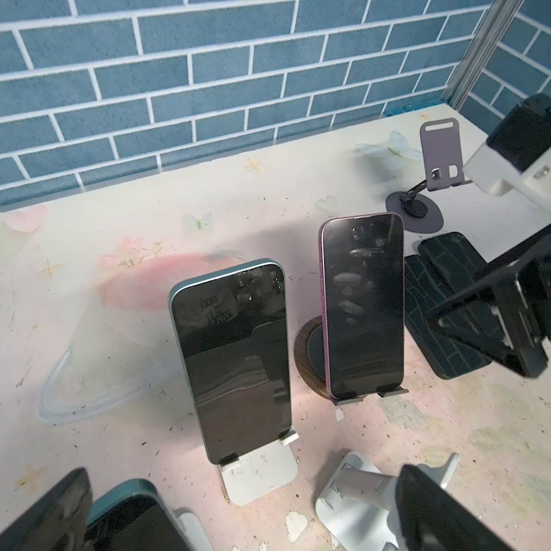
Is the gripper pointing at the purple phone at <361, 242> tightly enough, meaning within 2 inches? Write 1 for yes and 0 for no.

0

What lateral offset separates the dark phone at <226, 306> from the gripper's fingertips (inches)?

0.4 inches to the left.

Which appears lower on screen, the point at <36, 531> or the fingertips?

The point at <36, 531>.

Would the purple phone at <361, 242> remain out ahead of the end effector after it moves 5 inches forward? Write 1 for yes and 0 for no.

1

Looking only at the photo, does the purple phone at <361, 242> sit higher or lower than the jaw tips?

Higher.

